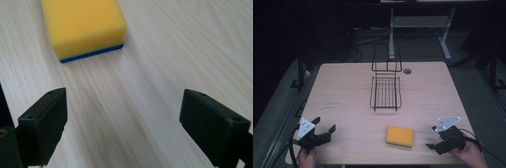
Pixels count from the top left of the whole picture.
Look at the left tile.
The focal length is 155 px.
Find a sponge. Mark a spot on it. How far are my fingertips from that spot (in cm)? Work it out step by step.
Where the fingertips would meet: pixel (120, 93), depth: about 11.2 cm
Sponge: pixel (82, 24), depth: about 13.7 cm
Forward = object depth - fingertip depth = 13.7 - 11.2 = 2.5 cm
Right of the fingertips: about -3.2 cm
Down from the fingertips: about -6.0 cm
Distance = sqrt(forward^2 + right^2 + down^2) = sqrt(2.5^2 + (-3.2)^2 + (-6.0)^2) = 7.2 cm
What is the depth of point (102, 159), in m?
0.135
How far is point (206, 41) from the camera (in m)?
0.175
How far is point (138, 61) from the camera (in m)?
0.165
